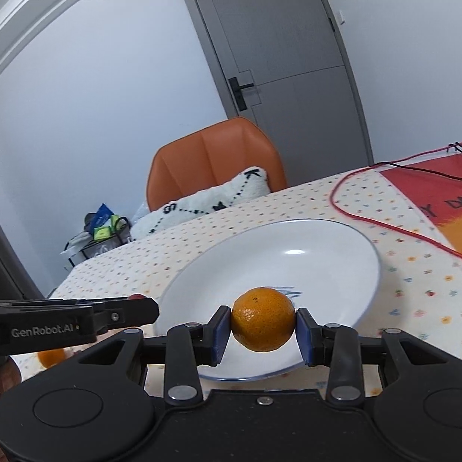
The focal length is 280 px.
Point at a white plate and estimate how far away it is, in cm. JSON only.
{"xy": [324, 264], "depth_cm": 26.9}
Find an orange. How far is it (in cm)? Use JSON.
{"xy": [261, 322], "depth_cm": 12.2}
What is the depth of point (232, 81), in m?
1.553
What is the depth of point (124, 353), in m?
0.070
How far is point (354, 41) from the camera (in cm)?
124.8
